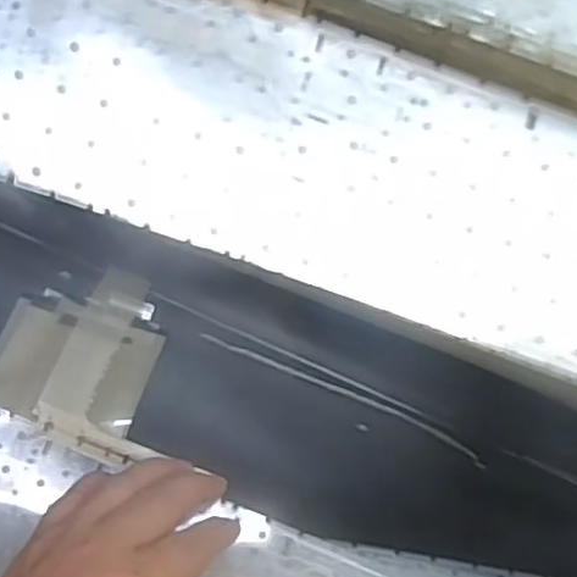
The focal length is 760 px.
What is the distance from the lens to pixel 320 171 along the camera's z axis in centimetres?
35.1

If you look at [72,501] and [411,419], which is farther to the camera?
[411,419]

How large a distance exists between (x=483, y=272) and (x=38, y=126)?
20.8cm

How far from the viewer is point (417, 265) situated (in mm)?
355

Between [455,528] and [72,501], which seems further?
[455,528]

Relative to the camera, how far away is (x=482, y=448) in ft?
1.622

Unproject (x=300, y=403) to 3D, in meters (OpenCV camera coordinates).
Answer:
(0.007, 0.073, 0.474)

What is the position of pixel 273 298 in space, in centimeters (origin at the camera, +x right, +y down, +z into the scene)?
(-1.0, 0.8, 49.2)

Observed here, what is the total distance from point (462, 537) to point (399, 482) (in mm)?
56

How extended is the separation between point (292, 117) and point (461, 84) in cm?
7.8

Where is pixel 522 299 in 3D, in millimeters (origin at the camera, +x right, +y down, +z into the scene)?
(106, 7, 360)

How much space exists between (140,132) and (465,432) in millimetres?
288

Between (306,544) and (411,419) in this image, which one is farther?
(411,419)

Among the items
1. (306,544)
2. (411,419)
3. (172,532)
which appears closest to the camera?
(172,532)

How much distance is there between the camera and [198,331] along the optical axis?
1.530 feet

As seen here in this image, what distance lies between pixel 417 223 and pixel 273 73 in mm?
92

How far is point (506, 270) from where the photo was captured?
360 mm

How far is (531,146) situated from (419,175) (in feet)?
0.172

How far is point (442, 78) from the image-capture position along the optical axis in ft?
1.186

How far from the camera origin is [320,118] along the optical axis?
0.352 m

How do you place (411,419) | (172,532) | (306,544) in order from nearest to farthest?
(172,532)
(306,544)
(411,419)

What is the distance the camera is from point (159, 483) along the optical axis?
347mm

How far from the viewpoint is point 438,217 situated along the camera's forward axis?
35.8cm
